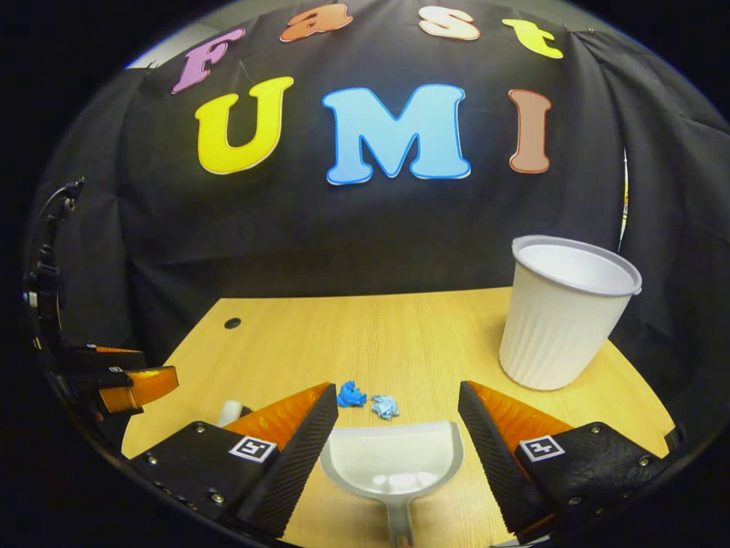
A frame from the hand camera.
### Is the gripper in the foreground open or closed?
It is open.

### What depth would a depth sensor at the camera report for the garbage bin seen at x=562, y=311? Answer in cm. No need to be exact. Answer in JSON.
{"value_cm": 23}

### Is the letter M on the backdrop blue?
Yes, it is blue.

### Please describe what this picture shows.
A gripper is positioned over a wooden table holding a dustpan, two crumpled blue pieces and a white bin, with colorful letters on a black curtain behind.

